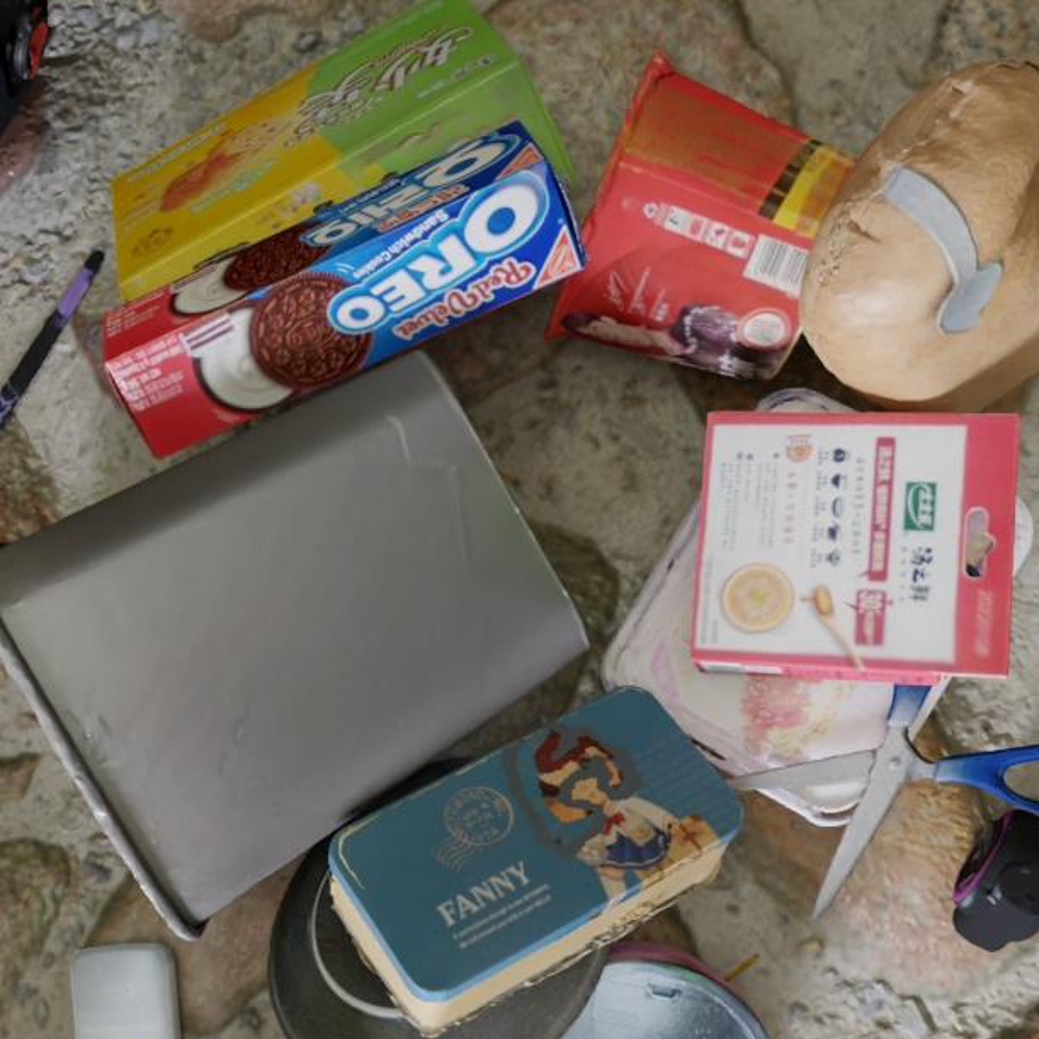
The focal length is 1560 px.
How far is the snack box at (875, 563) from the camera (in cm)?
67.3
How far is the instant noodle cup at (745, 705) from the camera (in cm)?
73.3
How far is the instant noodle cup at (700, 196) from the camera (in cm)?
73.2
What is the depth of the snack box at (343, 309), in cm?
67.8
